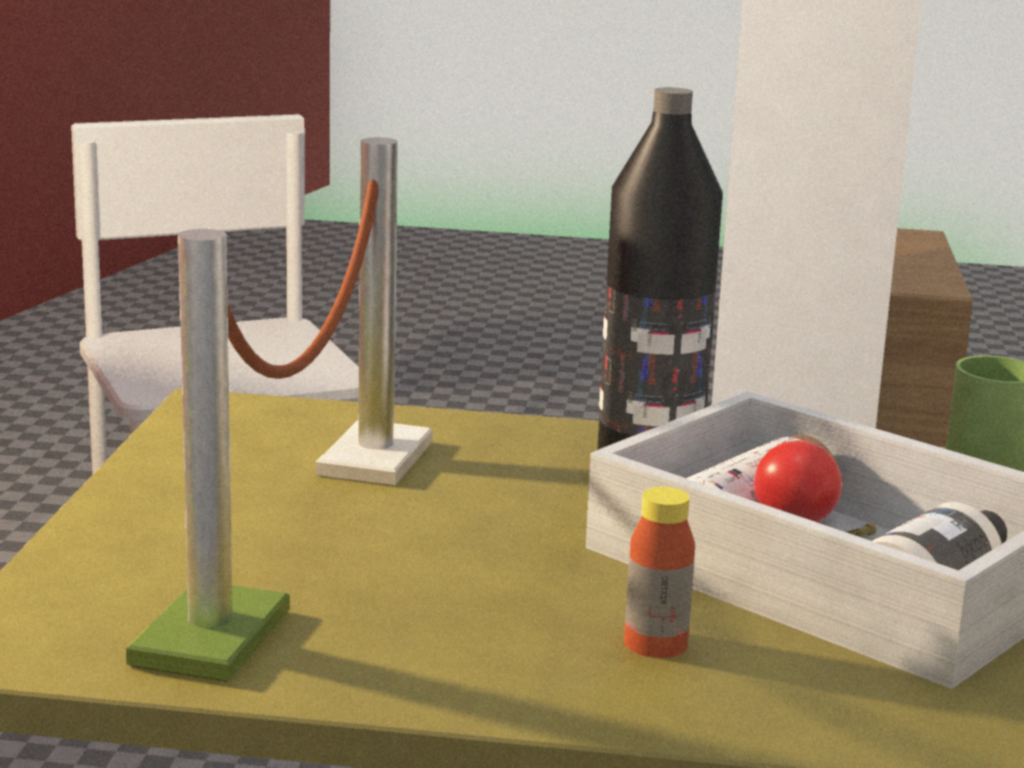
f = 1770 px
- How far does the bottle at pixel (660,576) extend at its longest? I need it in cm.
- 11.2 cm
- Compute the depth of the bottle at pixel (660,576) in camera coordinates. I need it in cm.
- 113.1 cm
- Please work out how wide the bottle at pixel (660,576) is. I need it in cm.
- 4.2 cm
